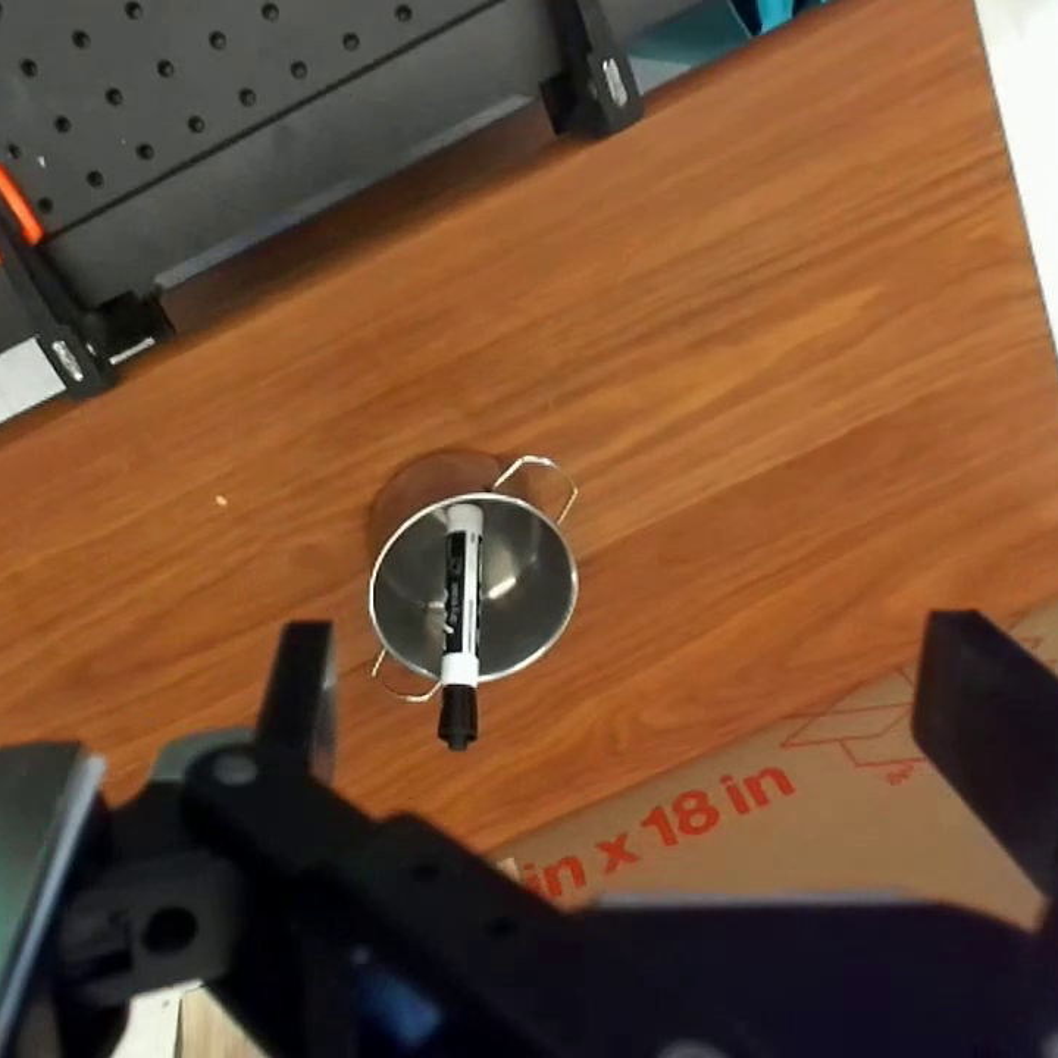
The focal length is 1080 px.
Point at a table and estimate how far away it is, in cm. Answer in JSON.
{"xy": [797, 324], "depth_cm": 52.7}
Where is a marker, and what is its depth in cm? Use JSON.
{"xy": [459, 623], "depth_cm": 50.2}
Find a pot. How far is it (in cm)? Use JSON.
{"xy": [541, 595], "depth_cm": 52.3}
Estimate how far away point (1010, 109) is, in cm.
135.6
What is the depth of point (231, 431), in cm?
52.0
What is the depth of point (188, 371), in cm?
50.7
